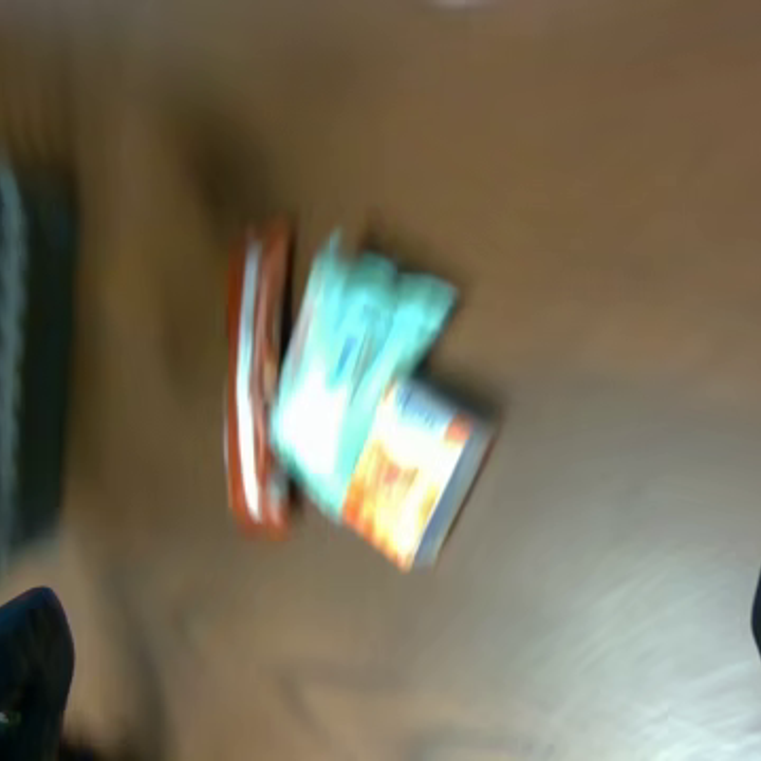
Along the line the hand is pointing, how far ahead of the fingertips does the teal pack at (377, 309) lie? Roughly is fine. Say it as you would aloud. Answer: twenty-four centimetres
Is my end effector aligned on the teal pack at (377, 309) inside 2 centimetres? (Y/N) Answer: N
